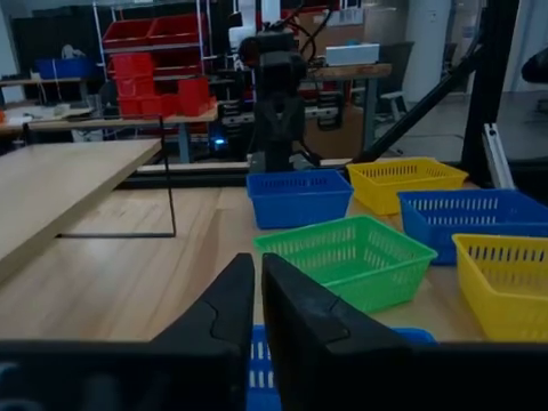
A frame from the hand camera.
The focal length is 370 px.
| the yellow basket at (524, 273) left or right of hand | right |
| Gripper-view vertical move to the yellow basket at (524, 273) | down |
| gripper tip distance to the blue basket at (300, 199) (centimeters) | 45 |
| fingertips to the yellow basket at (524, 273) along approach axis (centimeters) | 24 |
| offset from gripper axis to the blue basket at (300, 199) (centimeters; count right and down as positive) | [9, 12] |
